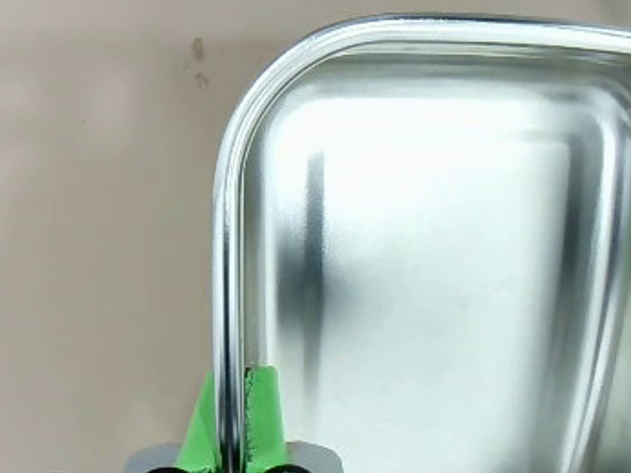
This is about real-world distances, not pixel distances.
straight-line distance point column 584, row 324 to point column 580, row 182: 6.0 centimeters
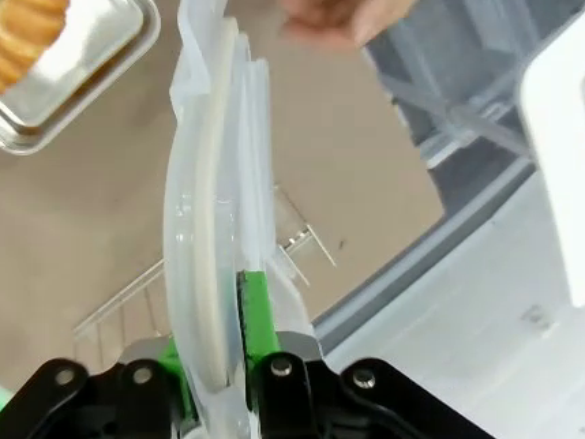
straight-line distance point column 446, row 386 to point column 424, row 406: 155.7 centimeters
